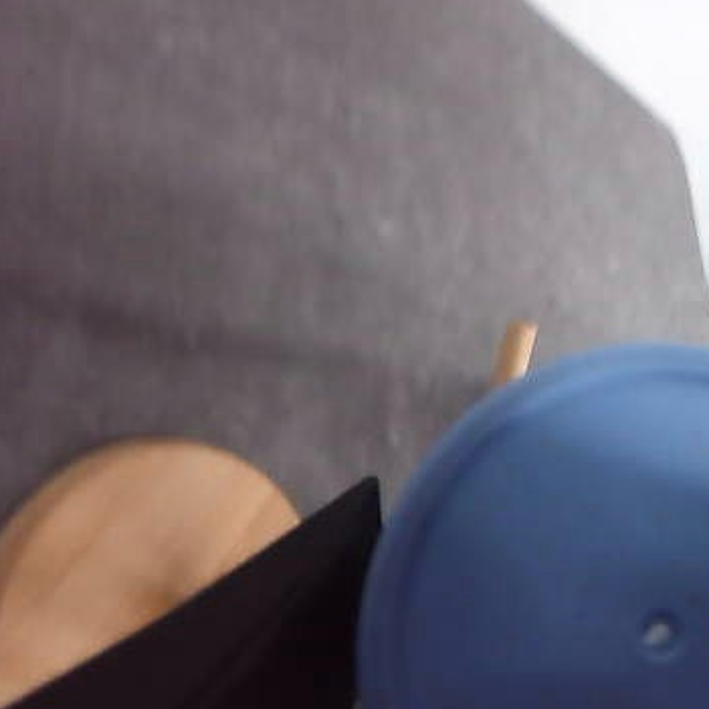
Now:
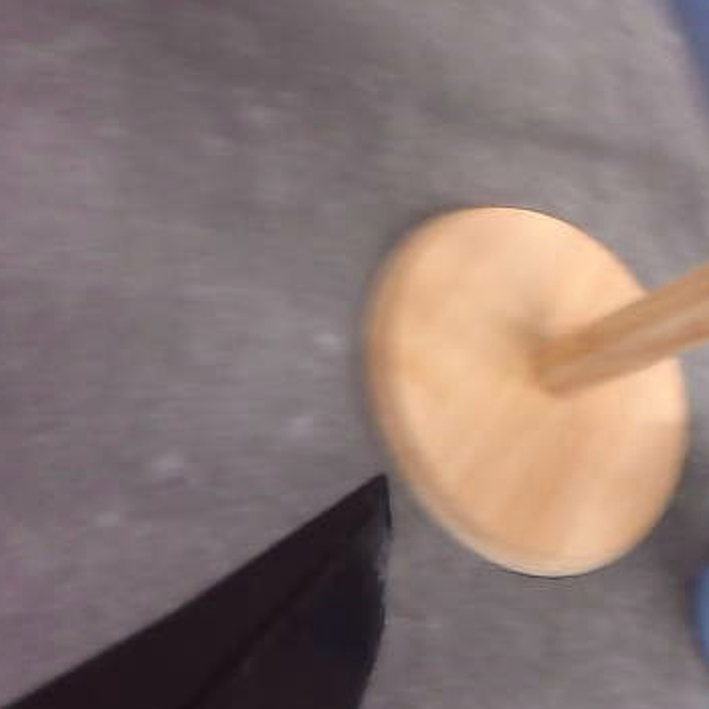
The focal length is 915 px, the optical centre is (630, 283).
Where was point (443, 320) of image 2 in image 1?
[64, 593]
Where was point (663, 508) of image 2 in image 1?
out of view
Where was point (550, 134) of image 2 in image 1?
[232, 347]
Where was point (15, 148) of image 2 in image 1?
out of view
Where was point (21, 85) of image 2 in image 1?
out of view
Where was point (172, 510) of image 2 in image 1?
out of view
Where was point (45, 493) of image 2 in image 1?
out of view
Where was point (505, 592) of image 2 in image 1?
out of view
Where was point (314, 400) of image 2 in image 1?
out of view
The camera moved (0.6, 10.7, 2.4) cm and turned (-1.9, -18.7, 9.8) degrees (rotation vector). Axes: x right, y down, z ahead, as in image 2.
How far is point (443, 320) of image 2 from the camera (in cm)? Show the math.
Match in image 1: (64, 593)
Lens distortion: small
Without the rotation = (64, 593) rotated by (1.9, 18.7, -9.8) degrees = (469, 581)
Shift in y = 581 - 320 = 261 px
Pixels from centre = 581 - 283 = 298 px
Depth = (focal length × move down - pixels from centre × move ahead) / shift = (915 × 10.7 - 298 × 2.4) / 261 = (9790.5 - 715.2) / 261 = 9075.3 / 261 = 34.8 cm
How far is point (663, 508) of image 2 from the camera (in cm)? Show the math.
Match in image 1: out of view, so can't triangulate
Depth ≈ 39.0 cm
